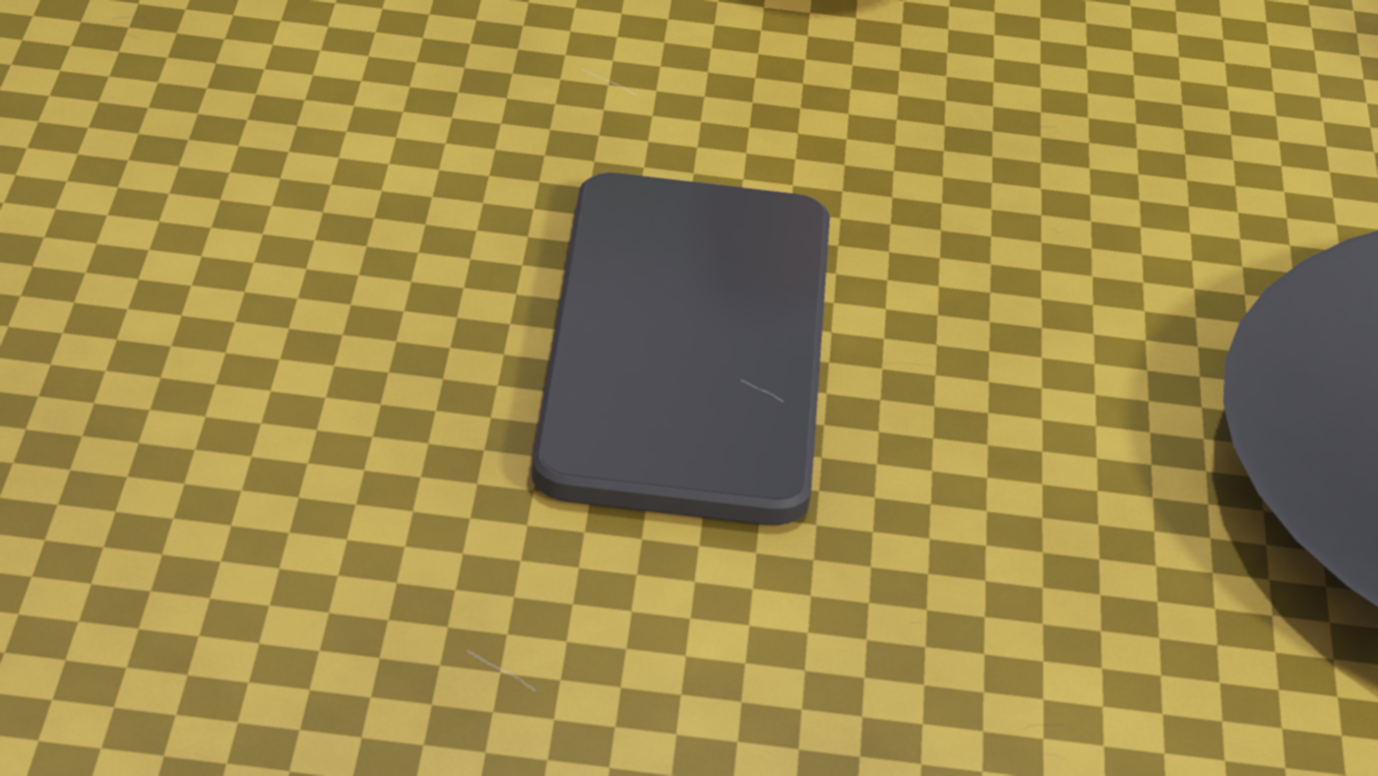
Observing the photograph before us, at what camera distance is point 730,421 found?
942 mm

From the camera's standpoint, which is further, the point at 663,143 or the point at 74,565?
the point at 663,143

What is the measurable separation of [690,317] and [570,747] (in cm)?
16.9

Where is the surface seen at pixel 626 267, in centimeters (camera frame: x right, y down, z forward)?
(-1.7, -3.3, 99.5)

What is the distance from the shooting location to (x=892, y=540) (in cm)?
92.2

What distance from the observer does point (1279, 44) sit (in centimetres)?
114.5

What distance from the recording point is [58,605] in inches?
34.29

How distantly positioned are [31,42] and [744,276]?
9.20 inches

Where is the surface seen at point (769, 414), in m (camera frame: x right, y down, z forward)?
(0.021, 0.007, 0.947)

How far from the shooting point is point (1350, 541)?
915mm

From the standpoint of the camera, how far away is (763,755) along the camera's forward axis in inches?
33.50

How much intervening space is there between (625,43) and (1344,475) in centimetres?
27.9

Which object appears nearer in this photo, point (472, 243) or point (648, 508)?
point (648, 508)

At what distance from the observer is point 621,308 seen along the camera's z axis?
979 millimetres

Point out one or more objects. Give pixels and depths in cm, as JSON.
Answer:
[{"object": "phone", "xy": [686, 352], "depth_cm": 96.6}]

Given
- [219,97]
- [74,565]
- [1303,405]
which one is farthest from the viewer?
[219,97]

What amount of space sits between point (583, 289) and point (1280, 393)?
0.187 meters

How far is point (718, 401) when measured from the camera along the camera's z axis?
3.114 ft
